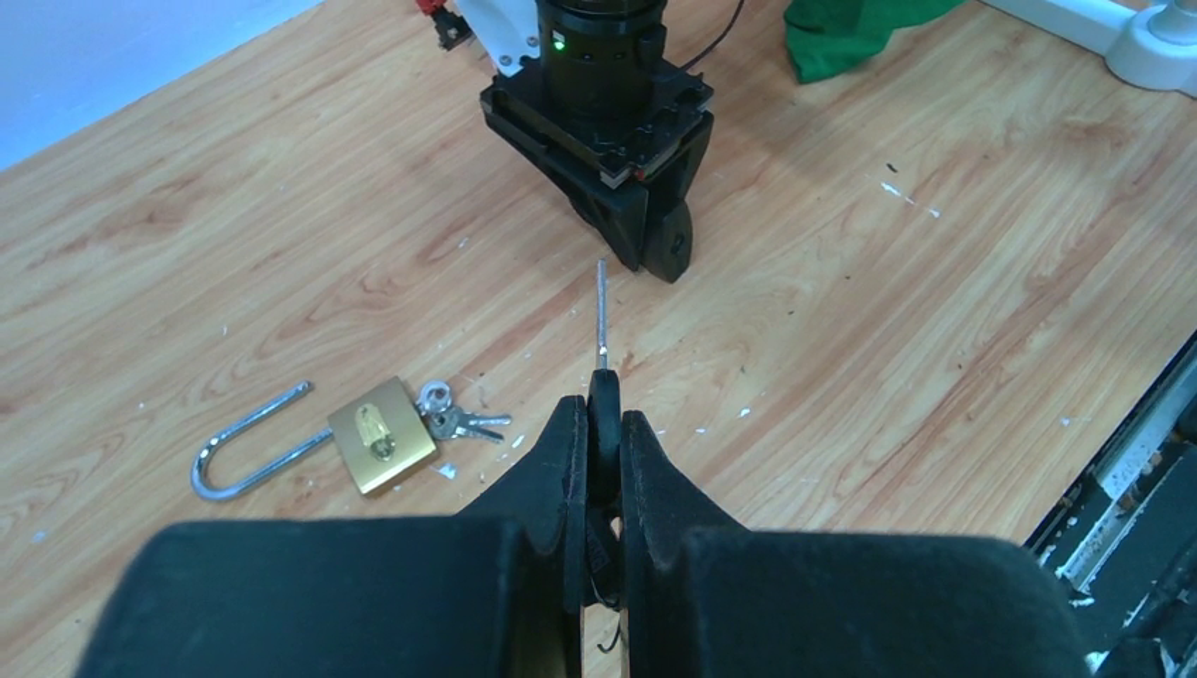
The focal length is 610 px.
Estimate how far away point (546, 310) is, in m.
0.38
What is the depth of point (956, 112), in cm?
43.1
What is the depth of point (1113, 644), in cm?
26.4
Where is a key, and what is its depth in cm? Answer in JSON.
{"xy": [455, 423], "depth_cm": 34.4}
